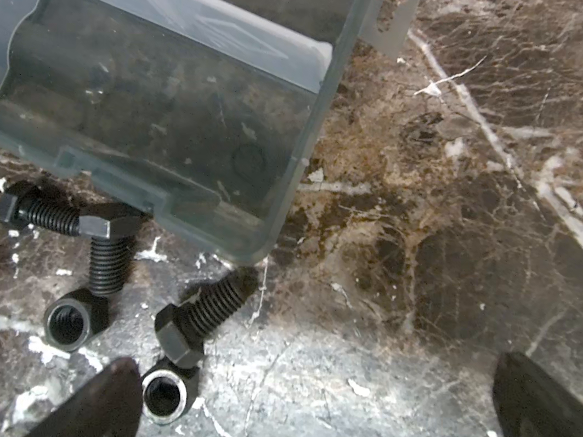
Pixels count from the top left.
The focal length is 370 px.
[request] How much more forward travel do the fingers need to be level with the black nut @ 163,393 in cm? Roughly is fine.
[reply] 4
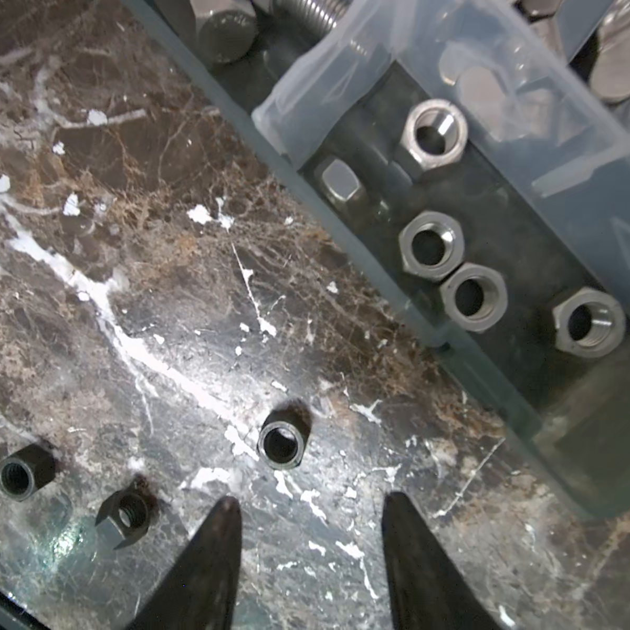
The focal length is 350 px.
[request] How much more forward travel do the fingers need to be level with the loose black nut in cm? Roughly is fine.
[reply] 5
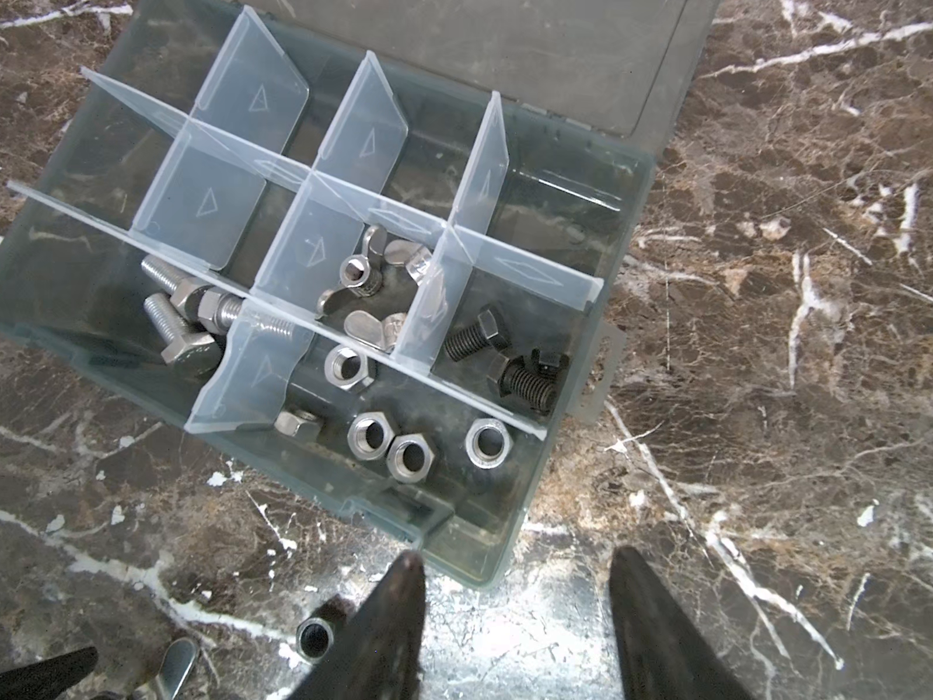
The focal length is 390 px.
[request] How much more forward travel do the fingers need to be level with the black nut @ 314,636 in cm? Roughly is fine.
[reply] 6
